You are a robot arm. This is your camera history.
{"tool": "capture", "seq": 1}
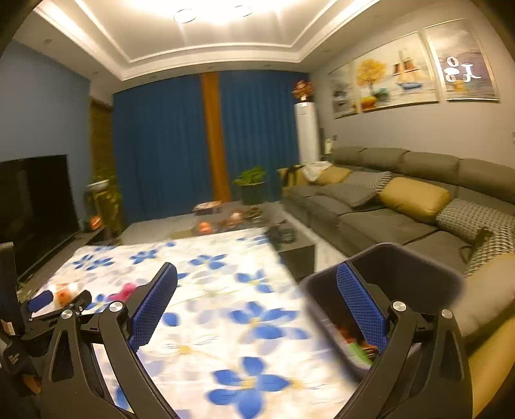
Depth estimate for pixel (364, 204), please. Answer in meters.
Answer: ~1.53 metres.
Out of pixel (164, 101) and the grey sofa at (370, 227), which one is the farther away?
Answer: Pixel (164, 101).
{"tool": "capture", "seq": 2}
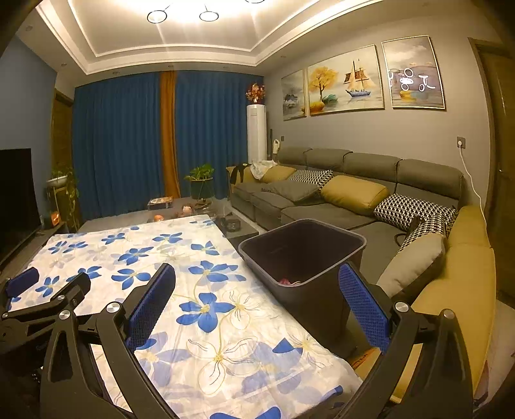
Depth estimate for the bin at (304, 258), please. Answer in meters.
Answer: ~0.56 metres.
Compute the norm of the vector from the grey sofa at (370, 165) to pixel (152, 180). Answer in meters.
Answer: ~3.10 metres.
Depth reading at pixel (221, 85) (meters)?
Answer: ~3.01 metres.
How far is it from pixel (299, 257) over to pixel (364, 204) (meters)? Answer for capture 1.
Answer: ~0.91 metres.
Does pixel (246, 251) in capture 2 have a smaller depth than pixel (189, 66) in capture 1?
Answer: Yes.
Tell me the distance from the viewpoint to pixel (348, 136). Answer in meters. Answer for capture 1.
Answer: ~2.48 metres.
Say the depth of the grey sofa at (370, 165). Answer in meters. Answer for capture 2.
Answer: ~1.61 metres.
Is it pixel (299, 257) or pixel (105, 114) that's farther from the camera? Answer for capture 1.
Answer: Pixel (105, 114).
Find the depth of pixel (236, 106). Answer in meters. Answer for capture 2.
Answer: ~3.25 metres.
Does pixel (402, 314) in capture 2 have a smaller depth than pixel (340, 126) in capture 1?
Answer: Yes.
